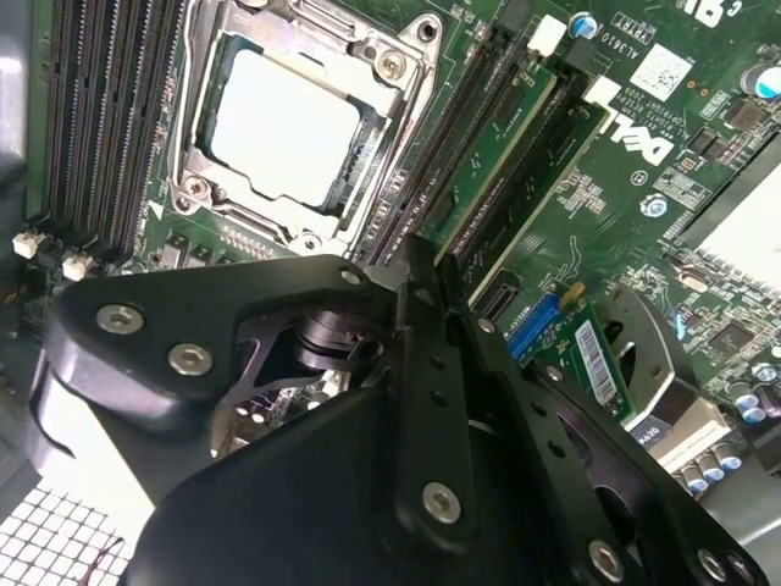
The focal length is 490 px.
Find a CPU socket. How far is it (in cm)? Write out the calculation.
Location: (288, 121)
Endpoints: (181, 109), (409, 139)
Apparent size = √((409 − 181)² + (139 − 109)²) = 230 px
Physical size ≈ 7.8 cm
Depth = focal length × physical size / apparent size = 490 × 7.8 / 230 = 16.6 cm
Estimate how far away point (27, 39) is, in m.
0.16
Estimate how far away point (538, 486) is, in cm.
7.6
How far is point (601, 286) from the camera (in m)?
0.18
